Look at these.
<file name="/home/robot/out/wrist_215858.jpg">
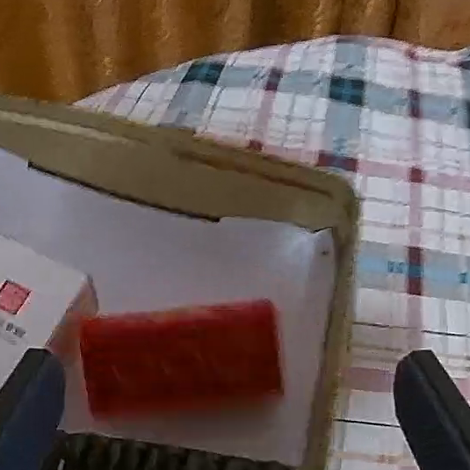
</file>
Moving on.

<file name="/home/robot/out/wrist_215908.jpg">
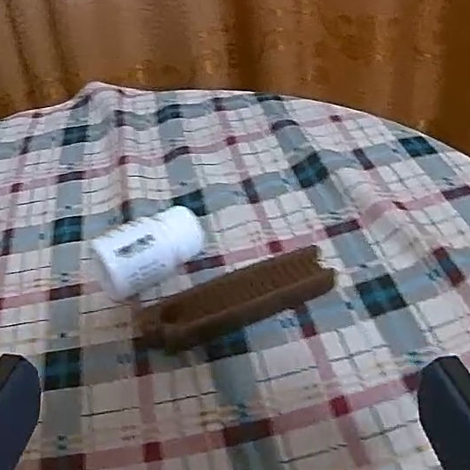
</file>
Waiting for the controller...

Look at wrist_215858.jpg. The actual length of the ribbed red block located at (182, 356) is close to 6.3 centimeters.
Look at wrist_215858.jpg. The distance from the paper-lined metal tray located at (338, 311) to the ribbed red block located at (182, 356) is 5.1 centimeters.
